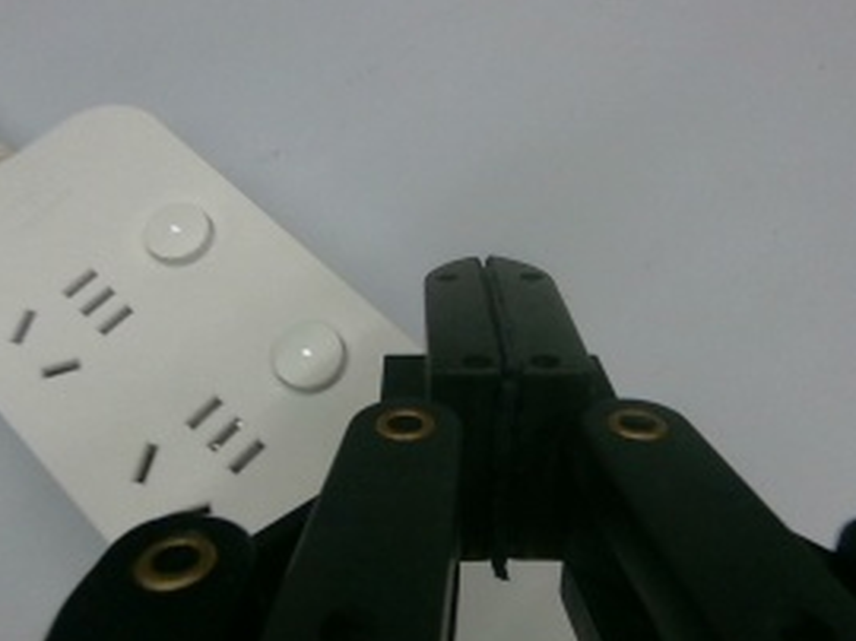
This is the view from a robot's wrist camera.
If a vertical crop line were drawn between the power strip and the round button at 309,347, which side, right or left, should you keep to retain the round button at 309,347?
right
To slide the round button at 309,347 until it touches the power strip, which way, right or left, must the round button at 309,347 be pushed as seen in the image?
left
